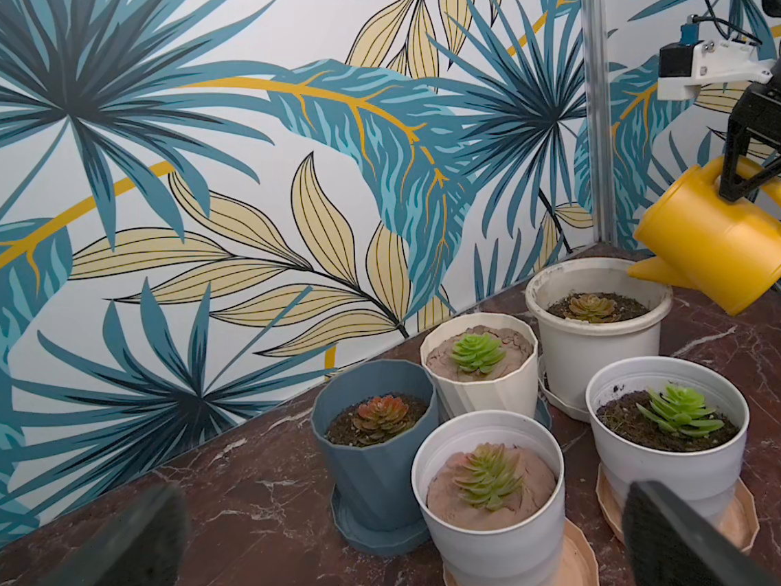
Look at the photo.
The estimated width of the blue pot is 4.5 inches.
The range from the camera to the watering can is 17.4 inches.
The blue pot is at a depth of 17.3 inches.
